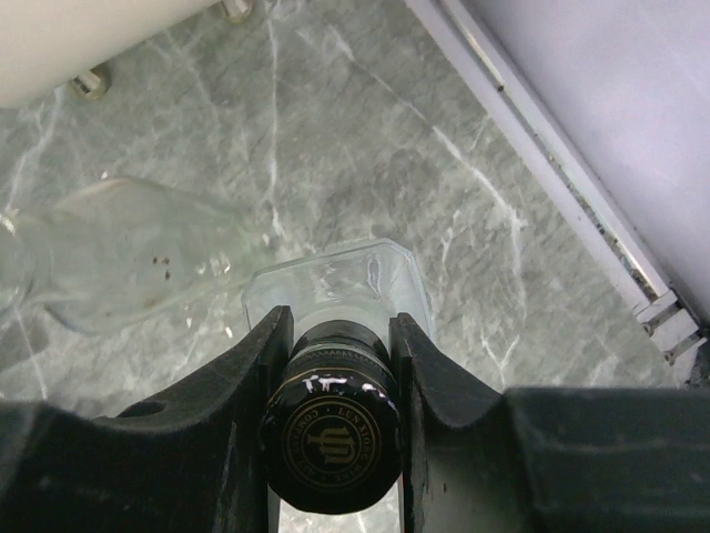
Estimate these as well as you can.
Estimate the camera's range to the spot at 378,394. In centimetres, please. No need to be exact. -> 10 cm
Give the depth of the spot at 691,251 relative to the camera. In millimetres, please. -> 359 mm
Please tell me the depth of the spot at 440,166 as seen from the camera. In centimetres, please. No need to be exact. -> 37 cm
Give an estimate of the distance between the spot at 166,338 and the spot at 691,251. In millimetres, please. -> 409 mm
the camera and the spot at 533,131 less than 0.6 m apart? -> Yes
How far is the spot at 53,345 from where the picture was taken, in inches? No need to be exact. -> 15 in
